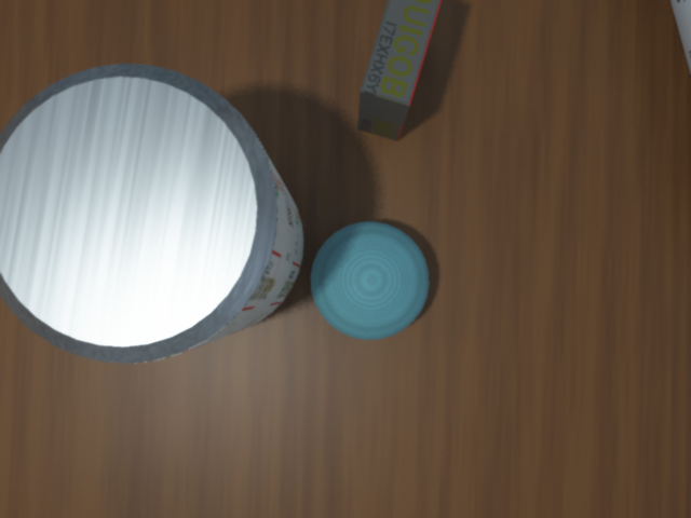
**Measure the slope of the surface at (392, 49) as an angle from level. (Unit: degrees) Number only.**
0

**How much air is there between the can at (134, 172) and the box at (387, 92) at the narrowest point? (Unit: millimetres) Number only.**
34

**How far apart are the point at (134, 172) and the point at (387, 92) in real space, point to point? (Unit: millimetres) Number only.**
92

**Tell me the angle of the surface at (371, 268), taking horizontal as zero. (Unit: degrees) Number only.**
10

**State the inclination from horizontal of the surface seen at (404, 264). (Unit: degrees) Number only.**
37

